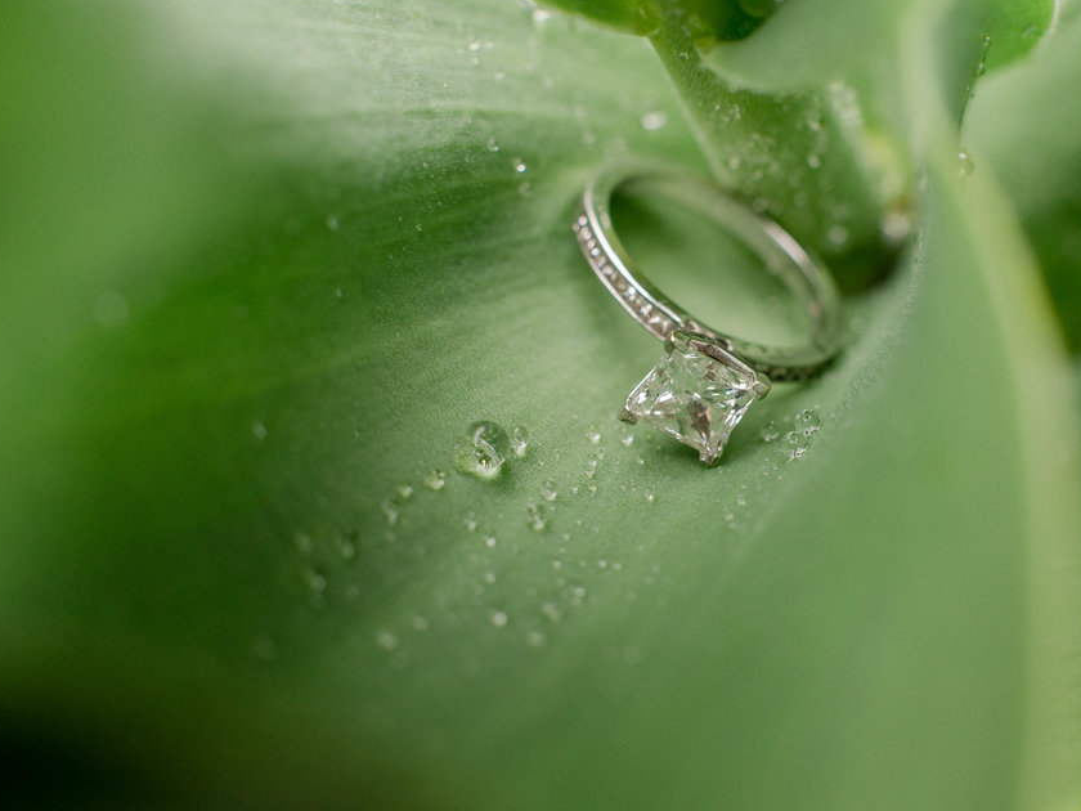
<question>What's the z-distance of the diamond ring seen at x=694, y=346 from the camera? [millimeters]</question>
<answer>98 mm</answer>
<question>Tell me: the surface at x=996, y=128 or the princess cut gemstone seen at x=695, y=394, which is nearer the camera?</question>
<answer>The princess cut gemstone seen at x=695, y=394</answer>
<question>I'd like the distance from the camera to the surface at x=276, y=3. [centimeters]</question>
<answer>9.5 cm</answer>
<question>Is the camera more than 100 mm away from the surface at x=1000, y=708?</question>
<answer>Nope</answer>
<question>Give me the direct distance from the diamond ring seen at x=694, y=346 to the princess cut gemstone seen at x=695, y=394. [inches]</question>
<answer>0.2 in</answer>
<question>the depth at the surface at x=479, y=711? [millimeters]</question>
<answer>80 mm</answer>
